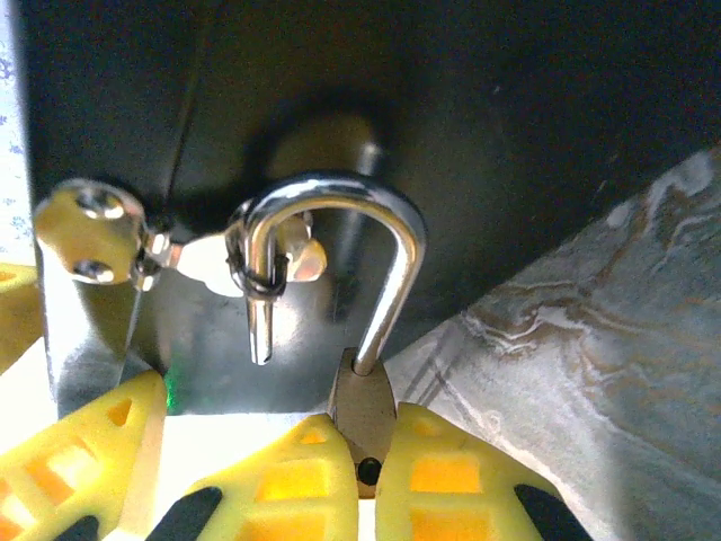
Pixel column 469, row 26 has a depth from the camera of 0.049m.
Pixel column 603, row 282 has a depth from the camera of 0.078m.
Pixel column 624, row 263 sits 0.075m from the camera.
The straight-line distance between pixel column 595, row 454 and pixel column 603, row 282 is 0.030m.
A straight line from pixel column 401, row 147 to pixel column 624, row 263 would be 0.045m long.
